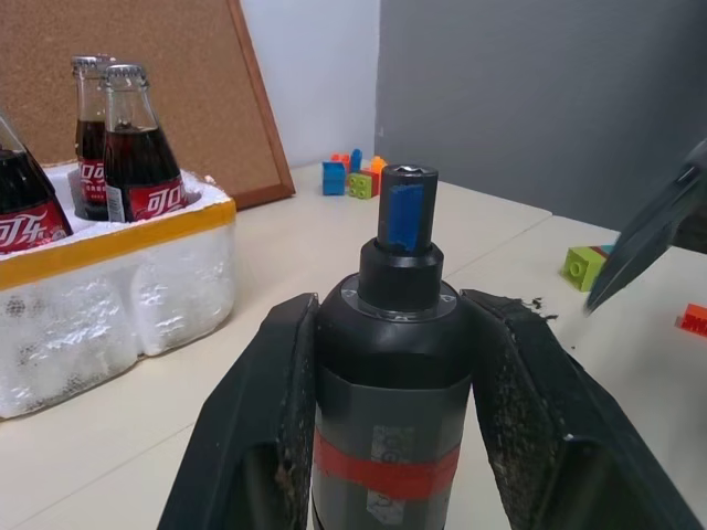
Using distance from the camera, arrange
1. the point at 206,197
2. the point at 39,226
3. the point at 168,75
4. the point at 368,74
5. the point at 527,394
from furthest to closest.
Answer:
the point at 368,74 → the point at 168,75 → the point at 206,197 → the point at 39,226 → the point at 527,394

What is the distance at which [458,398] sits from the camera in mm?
86

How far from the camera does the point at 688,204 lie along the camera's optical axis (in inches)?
6.50

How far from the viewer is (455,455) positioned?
0.311ft

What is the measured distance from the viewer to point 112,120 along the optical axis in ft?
0.857

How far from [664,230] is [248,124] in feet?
1.683

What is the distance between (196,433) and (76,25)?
0.538 m

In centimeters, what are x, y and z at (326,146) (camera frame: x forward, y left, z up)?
(79.5, 4.9, 22.1)

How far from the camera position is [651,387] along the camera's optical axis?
0.284 metres

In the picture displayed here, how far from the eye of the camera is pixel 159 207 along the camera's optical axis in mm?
279

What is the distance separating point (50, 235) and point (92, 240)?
1.09 inches

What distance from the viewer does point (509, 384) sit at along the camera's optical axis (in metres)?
0.071

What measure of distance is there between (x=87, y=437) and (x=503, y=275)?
0.356m

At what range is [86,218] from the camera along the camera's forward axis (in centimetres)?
33.7

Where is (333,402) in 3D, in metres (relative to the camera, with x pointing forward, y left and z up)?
(0.087, 0.004, -0.027)

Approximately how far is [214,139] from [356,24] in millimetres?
382

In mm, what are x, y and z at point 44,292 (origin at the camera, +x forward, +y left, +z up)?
(229, 163, -13)

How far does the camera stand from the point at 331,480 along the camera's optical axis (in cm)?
9.3

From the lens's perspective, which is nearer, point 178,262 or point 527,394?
point 527,394

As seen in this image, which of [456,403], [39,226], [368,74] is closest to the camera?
[456,403]

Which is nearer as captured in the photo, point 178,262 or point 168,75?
point 178,262

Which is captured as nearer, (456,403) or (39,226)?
(456,403)

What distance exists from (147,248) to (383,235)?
221mm
